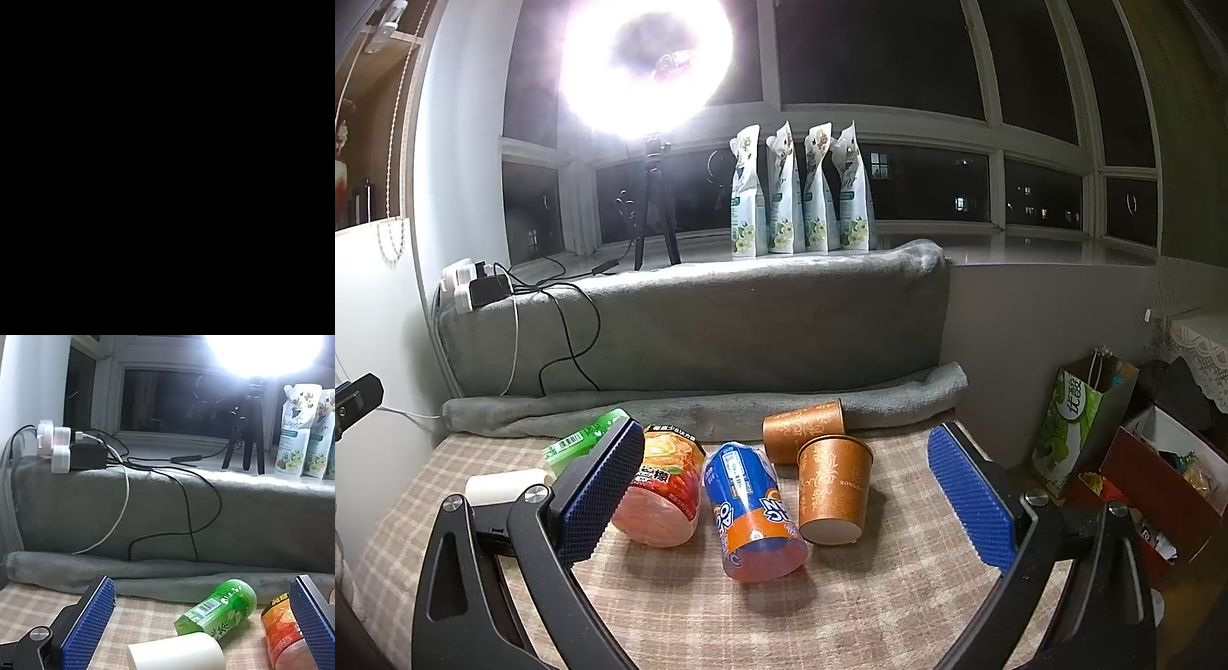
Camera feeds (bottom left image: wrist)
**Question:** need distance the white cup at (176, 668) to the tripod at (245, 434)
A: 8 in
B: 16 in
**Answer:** B

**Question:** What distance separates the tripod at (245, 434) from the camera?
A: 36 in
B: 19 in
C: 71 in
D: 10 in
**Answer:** B

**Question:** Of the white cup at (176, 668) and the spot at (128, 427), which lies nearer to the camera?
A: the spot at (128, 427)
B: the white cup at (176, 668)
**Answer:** B

